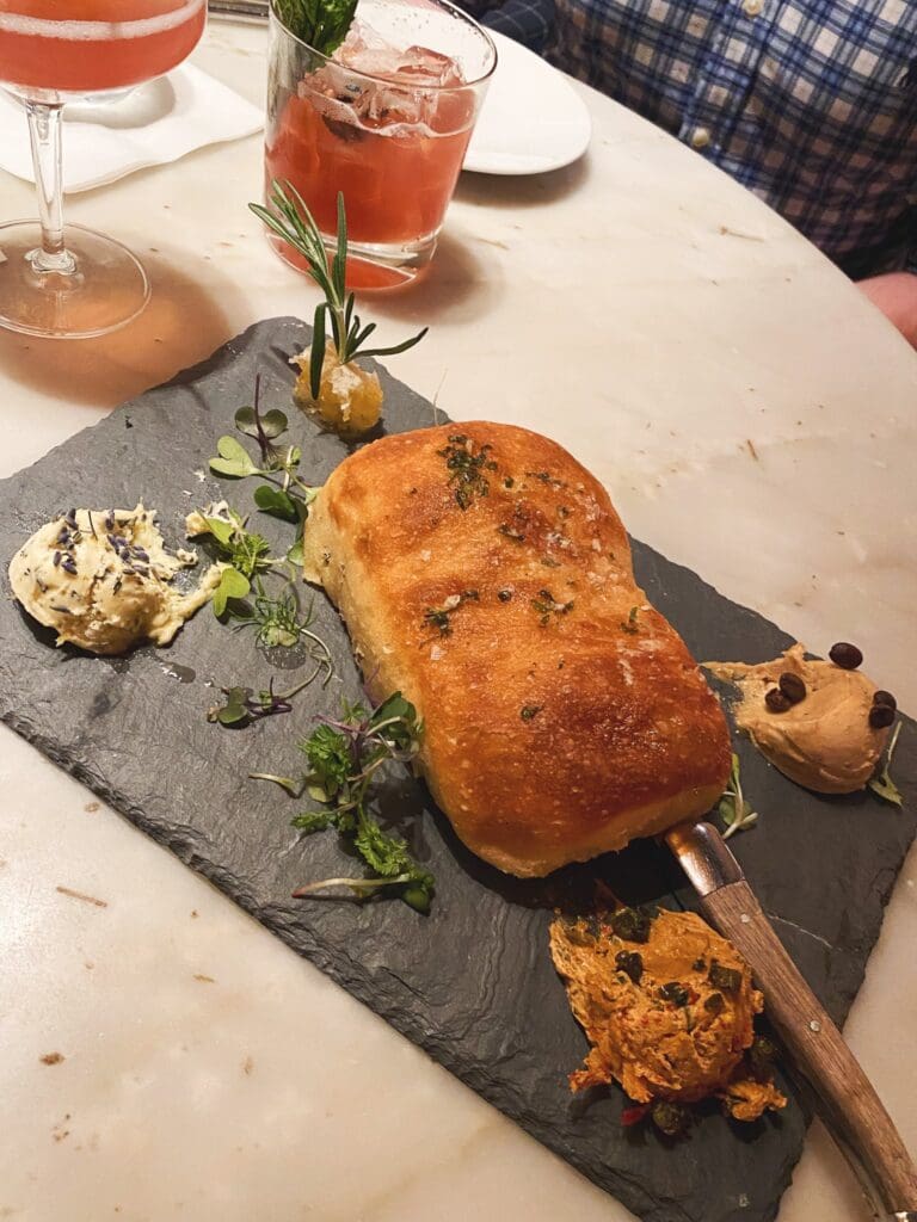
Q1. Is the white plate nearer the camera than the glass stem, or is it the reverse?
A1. the glass stem

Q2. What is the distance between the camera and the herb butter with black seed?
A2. 54.4 centimetres

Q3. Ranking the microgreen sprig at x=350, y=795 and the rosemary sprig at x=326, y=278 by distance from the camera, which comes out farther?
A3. the rosemary sprig

